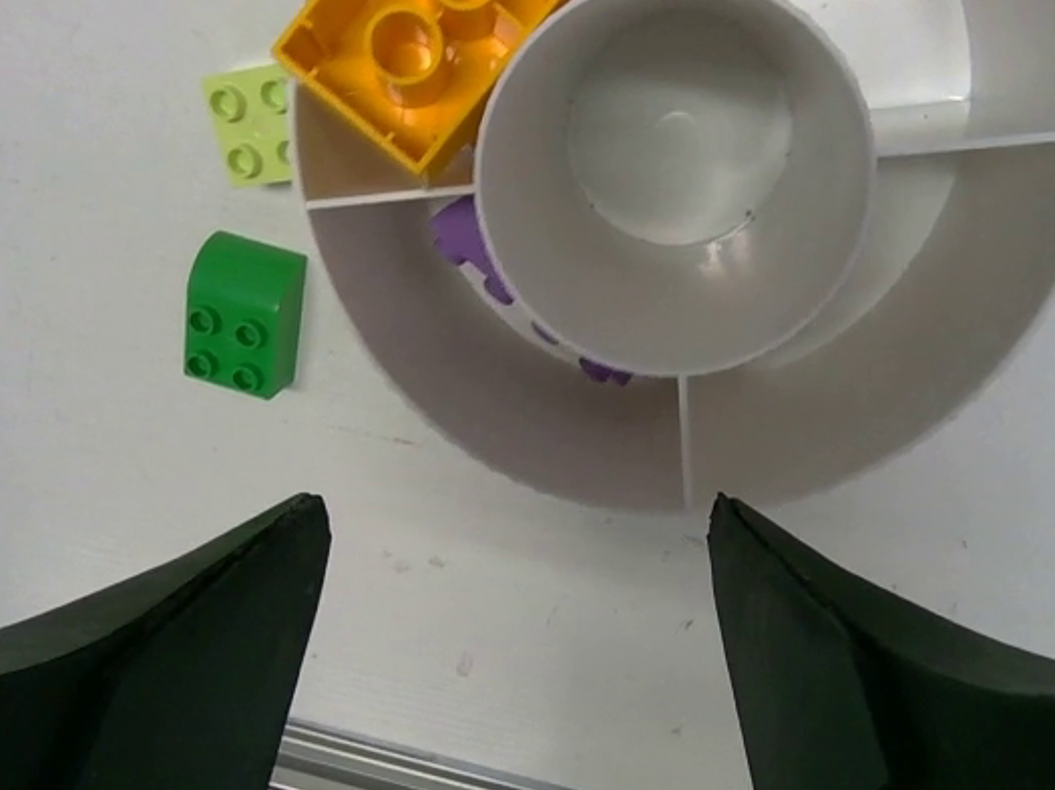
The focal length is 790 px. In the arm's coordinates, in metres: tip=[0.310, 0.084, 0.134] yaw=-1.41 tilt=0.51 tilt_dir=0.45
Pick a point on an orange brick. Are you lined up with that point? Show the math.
Orange brick: pixel (441, 15)
Spot straight below the gripper: (558, 415)
Offset right in the picture ≈ -0.016 m
Offset up in the picture ≈ 0.086 m
Picture right, in the arm's axes = (cos(yaw), sin(yaw)) = (cos(-1.41), sin(-1.41)) = (0.160, -0.987)
Picture up, in the arm's axes = (-sin(yaw), cos(yaw)) = (0.987, 0.160)
Move = offset right * picture right + offset up * picture up = -0.016 * (0.160, -0.987) + 0.086 * (0.987, 0.160) = (0.082, 0.030) m
New position = tip + move = (0.310, 0.084) + (0.082, 0.030) = (0.392, 0.114) m
Length of the move = sqrt(0.082^2 + 0.030^2) = 0.087 m
Lined up (within 0.02 m)? 0.087 >= 0.02, so no
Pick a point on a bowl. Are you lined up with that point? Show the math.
Bowl: pixel (1033, 256)
Spot straight below the gripper: (558, 415)
Offset right in the picture ≈ 0.094 m
Offset up in the picture ≈ 0.046 m
Picture right, in the arm's axes = (cos(yaw), sin(yaw)) = (cos(-1.41), sin(-1.41)) = (0.160, -0.987)
Picture up, in the arm's axes = (-sin(yaw), cos(yaw)) = (0.987, 0.160)
Move = offset right * picture right + offset up * picture up = 0.094 * (0.160, -0.987) + 0.046 * (0.987, 0.160) = (0.060, -0.085) m
New position = tip + move = (0.310, 0.084) + (0.060, -0.085) = (0.370, -0.001) m
Length of the move = sqrt(0.060^2 + (-0.085)^2) = 0.104 m
Lined up (within 0.02 m)? 0.104 >= 0.02, so no
